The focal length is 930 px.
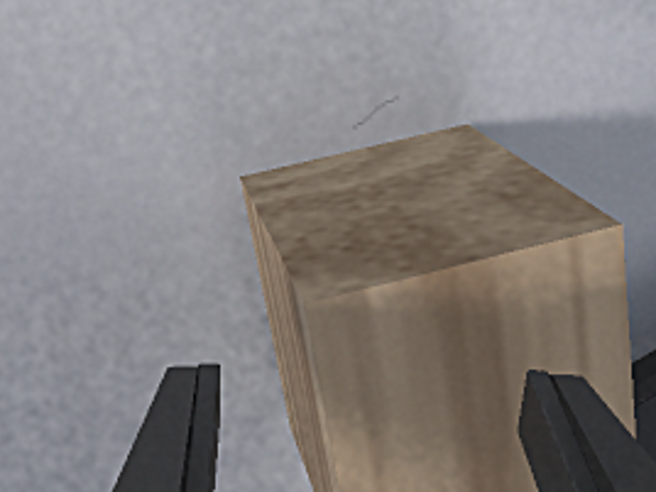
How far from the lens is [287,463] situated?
154 mm

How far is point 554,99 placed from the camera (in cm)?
14.2

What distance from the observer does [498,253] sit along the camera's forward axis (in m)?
0.100

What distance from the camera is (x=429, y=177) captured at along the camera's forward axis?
12.2 cm

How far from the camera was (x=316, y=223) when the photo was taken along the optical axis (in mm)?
114

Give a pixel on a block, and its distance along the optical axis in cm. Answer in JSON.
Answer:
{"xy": [432, 351], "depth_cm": 10.2}

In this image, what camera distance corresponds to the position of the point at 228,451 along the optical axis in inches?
5.93
